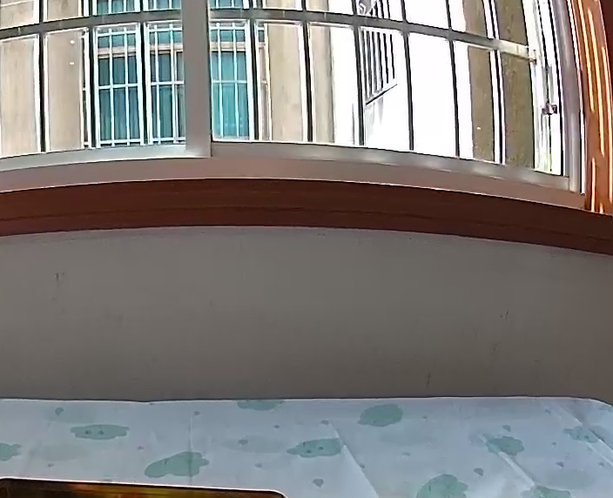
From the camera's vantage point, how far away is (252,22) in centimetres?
94.7

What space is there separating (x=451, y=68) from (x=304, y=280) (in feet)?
1.885

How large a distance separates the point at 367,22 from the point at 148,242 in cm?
61.4

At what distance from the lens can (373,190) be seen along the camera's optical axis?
77.1 cm

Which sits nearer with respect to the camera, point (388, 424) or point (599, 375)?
point (388, 424)

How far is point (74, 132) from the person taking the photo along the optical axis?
91.8 centimetres

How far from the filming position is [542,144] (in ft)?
3.473

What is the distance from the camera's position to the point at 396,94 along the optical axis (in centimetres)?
100.6

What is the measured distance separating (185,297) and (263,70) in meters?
0.469

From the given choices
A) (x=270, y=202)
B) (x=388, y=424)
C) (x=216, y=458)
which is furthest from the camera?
(x=270, y=202)

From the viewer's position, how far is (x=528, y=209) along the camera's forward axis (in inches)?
32.04

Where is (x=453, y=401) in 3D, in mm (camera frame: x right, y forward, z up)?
(210, 707, -197)

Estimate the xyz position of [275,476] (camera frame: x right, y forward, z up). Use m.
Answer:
(-0.025, 0.483, -0.217)

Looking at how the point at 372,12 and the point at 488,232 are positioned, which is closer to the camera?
the point at 488,232

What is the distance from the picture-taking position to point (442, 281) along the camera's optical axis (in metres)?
0.807

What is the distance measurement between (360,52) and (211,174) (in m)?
0.413

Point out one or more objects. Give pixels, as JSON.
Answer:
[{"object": "wide barred window", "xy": [193, 10]}]

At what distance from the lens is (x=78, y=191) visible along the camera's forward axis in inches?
27.87
